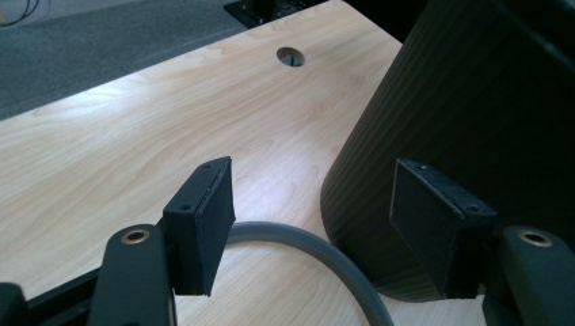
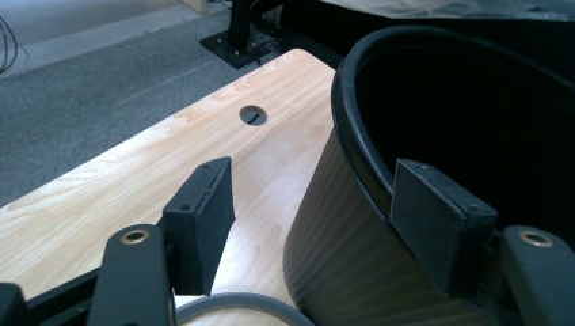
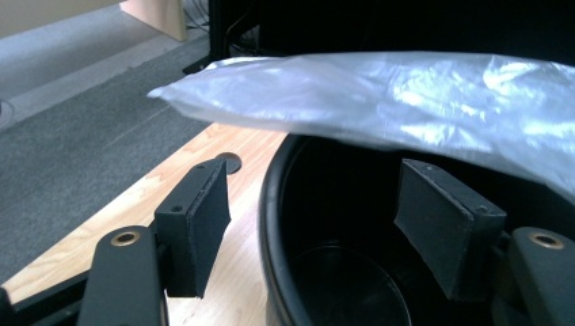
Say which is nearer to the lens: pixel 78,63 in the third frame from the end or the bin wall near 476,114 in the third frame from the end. The bin wall near 476,114 in the third frame from the end is closer.
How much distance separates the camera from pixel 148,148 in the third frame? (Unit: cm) 131.0 cm, roughly.
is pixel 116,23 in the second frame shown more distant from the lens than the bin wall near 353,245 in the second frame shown yep
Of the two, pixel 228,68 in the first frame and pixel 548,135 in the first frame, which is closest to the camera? Pixel 548,135 in the first frame is nearer the lens.
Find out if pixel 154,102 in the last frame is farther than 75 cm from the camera yep
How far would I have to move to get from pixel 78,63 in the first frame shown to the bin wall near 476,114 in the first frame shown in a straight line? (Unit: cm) I get 143.5 cm.
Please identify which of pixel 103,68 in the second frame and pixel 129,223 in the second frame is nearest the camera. Closer: pixel 129,223 in the second frame
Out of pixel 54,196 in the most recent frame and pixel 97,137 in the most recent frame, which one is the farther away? That would be pixel 97,137 in the most recent frame.
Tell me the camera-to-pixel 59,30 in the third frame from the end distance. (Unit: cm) The depth is 123.4 cm.
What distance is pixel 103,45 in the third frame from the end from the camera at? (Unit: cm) 125.4 cm.
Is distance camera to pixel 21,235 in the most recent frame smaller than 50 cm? nope
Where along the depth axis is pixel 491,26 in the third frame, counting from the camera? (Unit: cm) 95.8 cm.
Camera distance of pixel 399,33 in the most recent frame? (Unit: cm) Depth: 113.9 cm.
